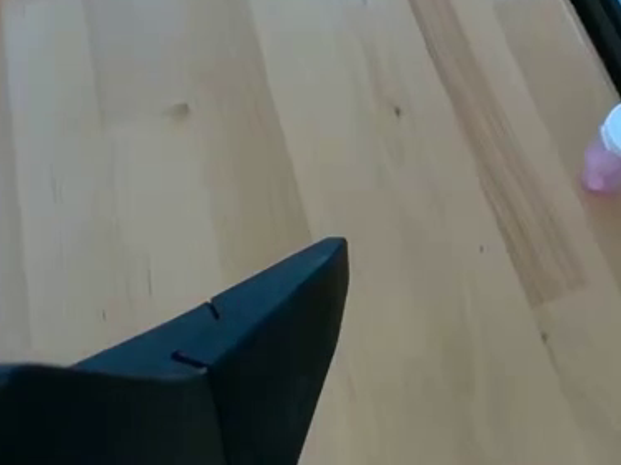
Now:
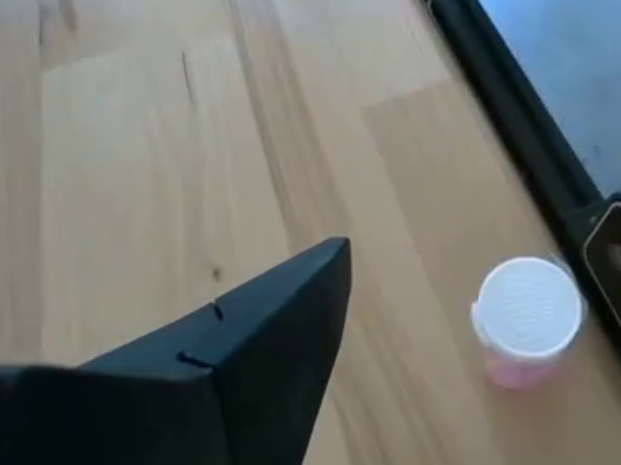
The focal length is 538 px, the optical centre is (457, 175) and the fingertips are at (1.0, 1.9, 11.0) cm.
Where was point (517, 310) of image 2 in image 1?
out of view
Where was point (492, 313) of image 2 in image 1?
[614, 128]
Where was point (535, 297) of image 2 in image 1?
out of view
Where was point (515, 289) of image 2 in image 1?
out of view
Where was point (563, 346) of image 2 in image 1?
out of view
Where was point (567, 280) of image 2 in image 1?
out of view
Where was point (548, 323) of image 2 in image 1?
out of view
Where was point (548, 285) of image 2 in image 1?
out of view
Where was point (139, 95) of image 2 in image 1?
out of view
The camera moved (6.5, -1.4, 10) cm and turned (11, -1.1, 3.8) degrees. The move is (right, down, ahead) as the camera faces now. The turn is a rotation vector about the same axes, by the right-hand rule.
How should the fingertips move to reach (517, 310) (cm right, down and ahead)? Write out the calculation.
Same point in image 1: out of view, so can't triangulate
Depth ≈ 13.6 cm
Right of the camera = (x − centre x) × depth ÷ focal length = (517 − 457) × 13.6 ÷ 538 = 1.5 cm
Down from the camera = (y − centre y) × depth ÷ focal length = (310 − 175) × 13.6 ÷ 538 = 3.4 cm
From the fingertips = (right, down, depth) − fingertips = (1.5, 3.4, 13.6) − (1.0, 1.9, 11.0) = (0.5, 1.5, 2.6) cm
Between the fingers? no
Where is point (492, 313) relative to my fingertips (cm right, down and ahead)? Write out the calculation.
Same point in image 1: (614, 128)
Lens distortion: small
Corrected for the turn = (614, 128) rotated by (-11, 1.1, -3.8) degrees = (625, 221)
Parallax in x = 625 − 492 = 133 px
Pixels from centre = 625 − 457 = 168 px
Depth = (focal length × move right − pixels from centre × move ahead) ÷ parallax = (538 × 6.5 − 168 × 10) ÷ 133 = (3497 − 1680) ÷ 133 = 1817 ÷ 133 = 13.7 cm
Right of the camera = (x − centre x) × depth ÷ focal length = (492 − 457) × 13.7 ÷ 538 = 0.9 cm
Down from the camera = (y − centre y) × depth ÷ focal length = (313 − 175) × 13.7 ÷ 538 = 3.5 cm
From the fingertips = (right, down, depth) − fingertips = (0.9, 3.5, 13.7) − (1.0, 1.9, 11.0) = (-0.1, 1.6, 2.7) cm
Between the fingers? no
